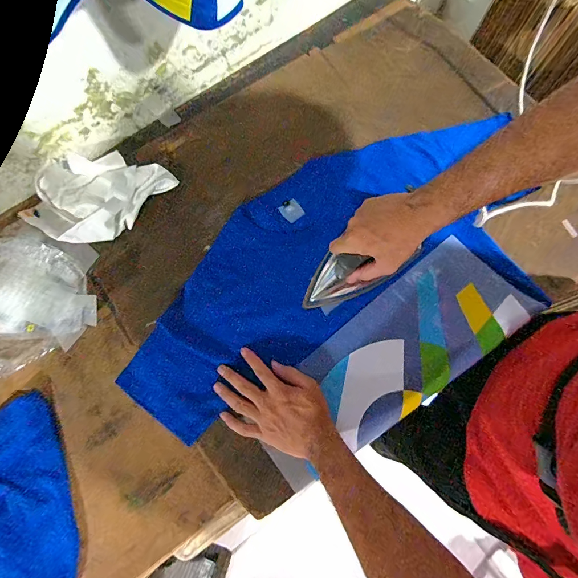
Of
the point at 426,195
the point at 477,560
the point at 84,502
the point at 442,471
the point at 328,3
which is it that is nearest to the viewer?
the point at 426,195

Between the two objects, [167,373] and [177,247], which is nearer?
[167,373]

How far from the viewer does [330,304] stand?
1.672ft

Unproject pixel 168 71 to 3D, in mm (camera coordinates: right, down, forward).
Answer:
(-200, -361, 537)

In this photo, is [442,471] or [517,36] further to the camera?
[517,36]

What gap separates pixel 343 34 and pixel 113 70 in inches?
16.71

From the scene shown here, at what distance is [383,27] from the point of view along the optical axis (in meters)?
0.620

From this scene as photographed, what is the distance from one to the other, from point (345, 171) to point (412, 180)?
117 millimetres

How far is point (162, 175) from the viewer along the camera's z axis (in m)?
0.532

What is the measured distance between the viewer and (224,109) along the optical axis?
0.588 meters

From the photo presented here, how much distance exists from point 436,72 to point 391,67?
8.2 cm

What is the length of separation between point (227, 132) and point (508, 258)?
52.1 cm

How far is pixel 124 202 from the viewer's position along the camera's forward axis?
0.521 m

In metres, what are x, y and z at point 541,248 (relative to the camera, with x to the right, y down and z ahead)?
(0.407, -0.066, 0.522)

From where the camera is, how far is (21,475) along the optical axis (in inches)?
17.81

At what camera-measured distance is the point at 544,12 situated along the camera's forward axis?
60.3 cm

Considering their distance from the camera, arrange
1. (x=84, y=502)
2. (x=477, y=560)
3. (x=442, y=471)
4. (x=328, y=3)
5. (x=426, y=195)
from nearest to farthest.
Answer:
(x=426, y=195)
(x=84, y=502)
(x=442, y=471)
(x=328, y=3)
(x=477, y=560)

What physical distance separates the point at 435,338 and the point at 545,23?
63.0 cm

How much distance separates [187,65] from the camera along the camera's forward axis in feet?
1.806

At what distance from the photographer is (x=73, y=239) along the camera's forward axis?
1.734 feet

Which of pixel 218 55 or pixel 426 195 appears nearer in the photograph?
pixel 426 195

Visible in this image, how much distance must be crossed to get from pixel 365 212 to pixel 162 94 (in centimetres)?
43.0

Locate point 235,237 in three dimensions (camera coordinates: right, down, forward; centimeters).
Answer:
(-8.8, -8.5, 53.1)
